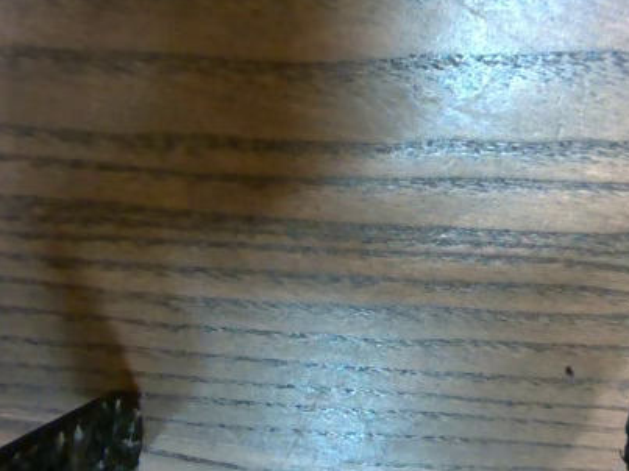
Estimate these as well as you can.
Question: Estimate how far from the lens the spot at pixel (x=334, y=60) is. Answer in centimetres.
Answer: It's about 8.0 centimetres away.

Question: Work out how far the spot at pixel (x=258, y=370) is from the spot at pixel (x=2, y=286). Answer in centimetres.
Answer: Close to 4.6 centimetres.

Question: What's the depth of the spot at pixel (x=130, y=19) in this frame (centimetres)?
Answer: Roughly 7.9 centimetres.

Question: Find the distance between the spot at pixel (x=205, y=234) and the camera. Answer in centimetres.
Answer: Approximately 9.0 centimetres.

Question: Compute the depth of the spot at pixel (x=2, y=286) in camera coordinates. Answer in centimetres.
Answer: That's 9.4 centimetres.

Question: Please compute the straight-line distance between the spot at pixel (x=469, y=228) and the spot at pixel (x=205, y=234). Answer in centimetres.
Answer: Straight line: 4.6 centimetres.

